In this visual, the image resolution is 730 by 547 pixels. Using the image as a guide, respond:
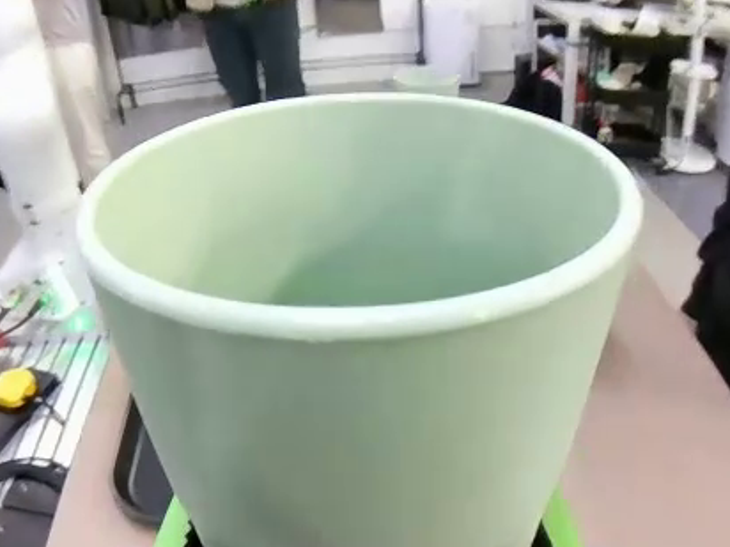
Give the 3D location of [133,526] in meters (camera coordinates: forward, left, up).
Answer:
(0.445, 0.178, -0.192)

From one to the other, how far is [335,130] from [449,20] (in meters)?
4.131

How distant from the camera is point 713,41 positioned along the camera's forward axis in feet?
9.621

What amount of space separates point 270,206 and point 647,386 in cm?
50.7

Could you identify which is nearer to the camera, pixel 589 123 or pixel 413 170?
pixel 413 170

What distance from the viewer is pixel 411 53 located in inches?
164.14

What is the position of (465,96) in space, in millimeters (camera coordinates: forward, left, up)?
(4013, -643, 1144)

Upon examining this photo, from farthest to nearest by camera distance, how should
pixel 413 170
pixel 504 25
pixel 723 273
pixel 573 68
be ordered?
pixel 504 25, pixel 573 68, pixel 723 273, pixel 413 170

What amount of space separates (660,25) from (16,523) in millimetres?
3085

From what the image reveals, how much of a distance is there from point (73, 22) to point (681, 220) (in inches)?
100.13

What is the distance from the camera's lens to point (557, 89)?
321.8cm

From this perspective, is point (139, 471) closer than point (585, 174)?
No

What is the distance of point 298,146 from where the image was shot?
4.59 inches

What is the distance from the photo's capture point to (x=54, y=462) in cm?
66.8

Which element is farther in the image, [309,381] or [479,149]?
[479,149]

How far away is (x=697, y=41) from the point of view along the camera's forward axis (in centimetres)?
263.2

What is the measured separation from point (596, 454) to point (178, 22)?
4.215 metres

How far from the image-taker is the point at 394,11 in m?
4.016

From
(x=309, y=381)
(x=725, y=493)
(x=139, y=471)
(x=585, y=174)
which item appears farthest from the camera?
(x=139, y=471)

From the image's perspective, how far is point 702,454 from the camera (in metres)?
0.461

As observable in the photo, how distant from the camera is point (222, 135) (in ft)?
0.359

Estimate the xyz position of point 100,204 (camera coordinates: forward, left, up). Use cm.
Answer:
(8.7, 3.8, 1.0)

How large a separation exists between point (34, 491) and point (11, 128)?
46.5cm
